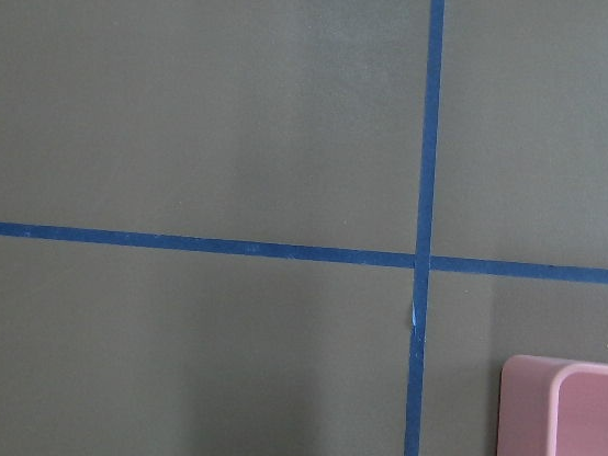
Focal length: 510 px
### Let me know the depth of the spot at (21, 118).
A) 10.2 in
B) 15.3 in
B

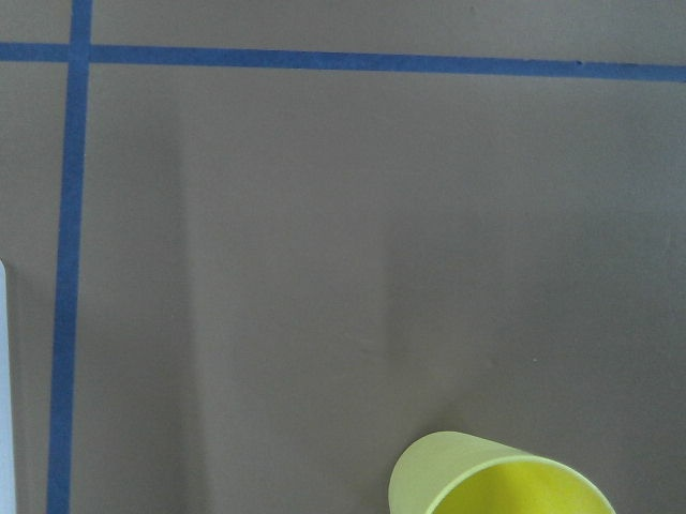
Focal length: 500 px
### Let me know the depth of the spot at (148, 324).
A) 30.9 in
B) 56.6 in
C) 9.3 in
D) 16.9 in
C

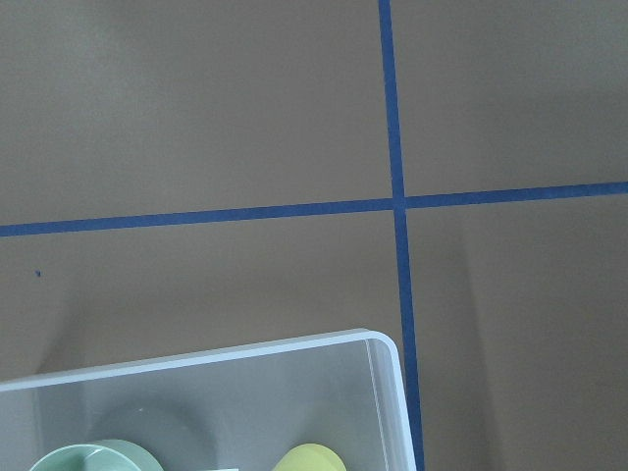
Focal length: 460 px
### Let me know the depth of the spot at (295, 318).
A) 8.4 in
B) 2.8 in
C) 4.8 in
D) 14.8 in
D

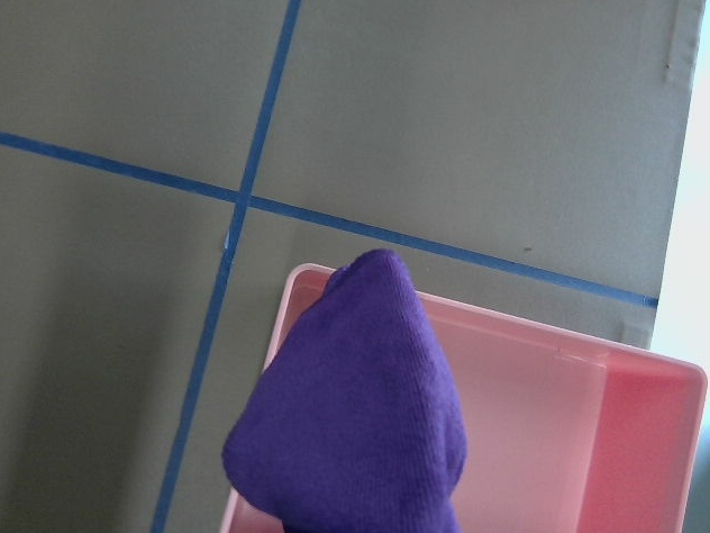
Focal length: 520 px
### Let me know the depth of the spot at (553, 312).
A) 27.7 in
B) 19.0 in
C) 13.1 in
B

